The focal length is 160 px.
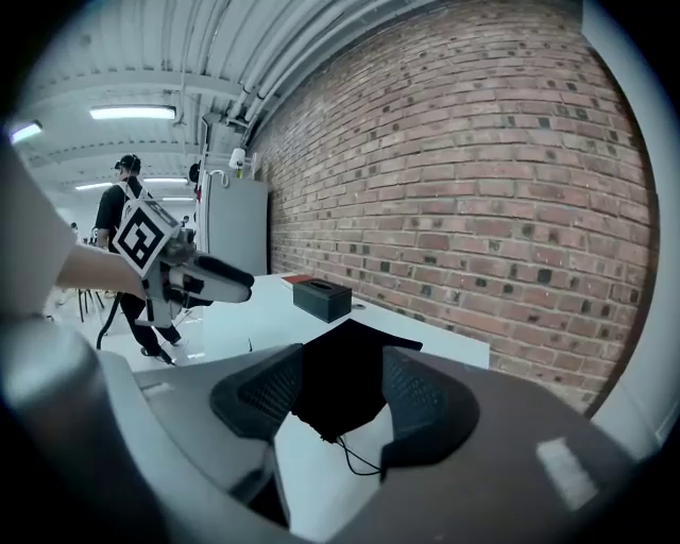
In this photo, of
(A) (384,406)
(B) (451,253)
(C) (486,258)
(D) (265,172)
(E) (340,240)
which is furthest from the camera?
(D) (265,172)

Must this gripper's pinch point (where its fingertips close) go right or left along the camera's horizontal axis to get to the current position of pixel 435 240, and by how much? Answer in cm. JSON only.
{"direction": "right", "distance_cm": 31.4}

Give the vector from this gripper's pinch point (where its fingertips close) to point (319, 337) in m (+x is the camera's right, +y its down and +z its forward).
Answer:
(-0.058, 0.132, 0.314)

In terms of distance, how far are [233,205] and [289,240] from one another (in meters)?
0.555

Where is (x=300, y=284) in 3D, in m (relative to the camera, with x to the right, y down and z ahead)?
(-0.160, 0.053, 0.589)

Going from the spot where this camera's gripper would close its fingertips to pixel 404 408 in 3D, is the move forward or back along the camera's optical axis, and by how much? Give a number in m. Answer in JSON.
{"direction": "back", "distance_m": 0.041}

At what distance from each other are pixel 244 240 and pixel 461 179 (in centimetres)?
144.3

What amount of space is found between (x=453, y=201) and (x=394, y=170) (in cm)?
25.4

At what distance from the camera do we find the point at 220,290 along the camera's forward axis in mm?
181

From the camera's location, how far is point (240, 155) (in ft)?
3.809

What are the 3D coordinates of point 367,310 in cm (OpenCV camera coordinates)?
(9.5, 15.9, 61.2)

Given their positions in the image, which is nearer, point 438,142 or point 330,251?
point 438,142

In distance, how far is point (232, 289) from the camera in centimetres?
18.9

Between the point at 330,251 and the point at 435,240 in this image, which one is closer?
the point at 435,240

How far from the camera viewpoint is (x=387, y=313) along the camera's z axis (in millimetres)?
593

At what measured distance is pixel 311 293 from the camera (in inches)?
20.98

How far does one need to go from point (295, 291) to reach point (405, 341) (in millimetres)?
416

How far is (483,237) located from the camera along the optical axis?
0.379m

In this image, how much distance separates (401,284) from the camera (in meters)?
0.594

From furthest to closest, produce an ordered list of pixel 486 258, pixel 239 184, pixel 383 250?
pixel 239 184, pixel 383 250, pixel 486 258

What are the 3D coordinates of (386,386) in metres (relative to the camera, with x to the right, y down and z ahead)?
(0.026, 0.069, 0.082)

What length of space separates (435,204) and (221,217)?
1380 mm

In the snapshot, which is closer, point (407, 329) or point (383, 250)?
point (407, 329)

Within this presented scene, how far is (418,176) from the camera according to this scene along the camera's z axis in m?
0.490

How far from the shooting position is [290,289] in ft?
2.634

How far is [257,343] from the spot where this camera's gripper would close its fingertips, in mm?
365

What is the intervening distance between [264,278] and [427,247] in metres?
0.929
